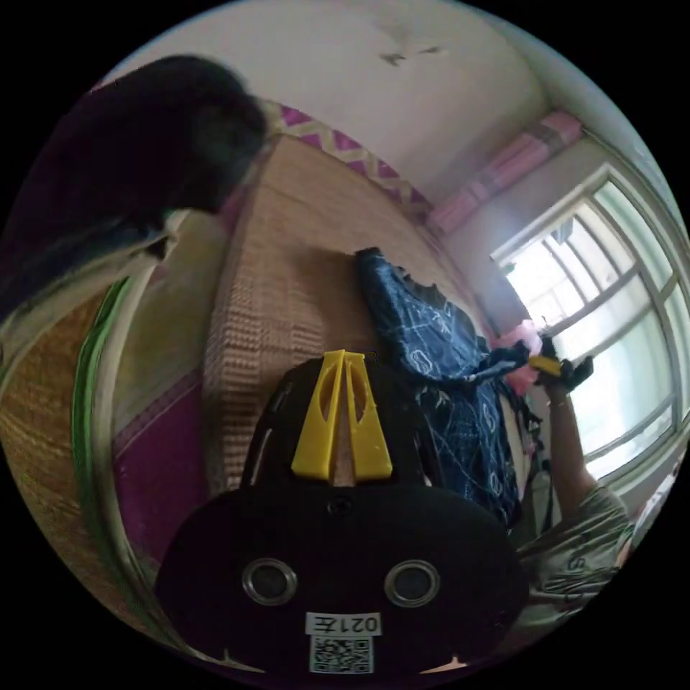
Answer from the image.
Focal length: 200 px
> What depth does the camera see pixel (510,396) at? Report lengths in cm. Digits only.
72.2
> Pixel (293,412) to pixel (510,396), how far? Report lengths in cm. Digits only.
100.5
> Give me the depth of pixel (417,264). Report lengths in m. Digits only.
0.628
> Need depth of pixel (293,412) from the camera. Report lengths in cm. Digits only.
8.1
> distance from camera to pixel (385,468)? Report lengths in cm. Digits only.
6.1
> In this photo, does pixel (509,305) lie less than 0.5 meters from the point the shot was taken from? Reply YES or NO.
NO
